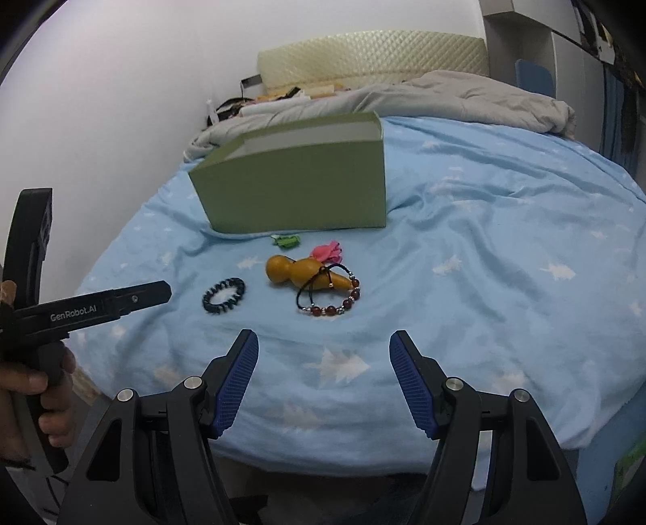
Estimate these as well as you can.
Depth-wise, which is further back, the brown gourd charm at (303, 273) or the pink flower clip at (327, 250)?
The pink flower clip
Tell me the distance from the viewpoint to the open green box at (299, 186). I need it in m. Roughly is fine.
0.27 meters
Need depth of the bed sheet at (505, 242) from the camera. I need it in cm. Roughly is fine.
22 centimeters
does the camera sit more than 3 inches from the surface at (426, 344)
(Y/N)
Y
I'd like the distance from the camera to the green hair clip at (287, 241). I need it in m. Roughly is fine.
0.28 meters
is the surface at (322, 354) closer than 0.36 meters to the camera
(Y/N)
Y
